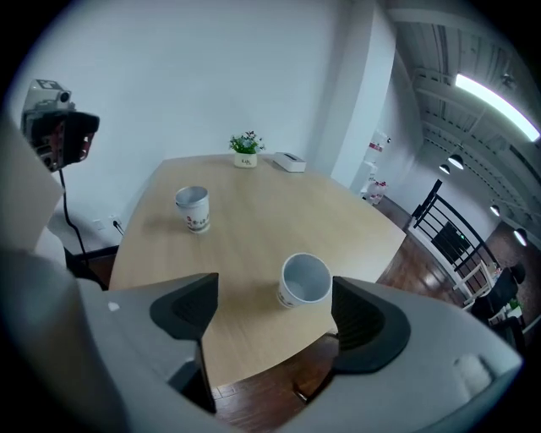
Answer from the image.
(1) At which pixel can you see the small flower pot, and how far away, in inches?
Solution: (247, 150), 23.0 in
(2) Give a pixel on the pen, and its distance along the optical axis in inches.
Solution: The camera can't see the pen from here.
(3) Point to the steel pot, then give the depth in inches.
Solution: I can't tell, because I don't see any steel pot.
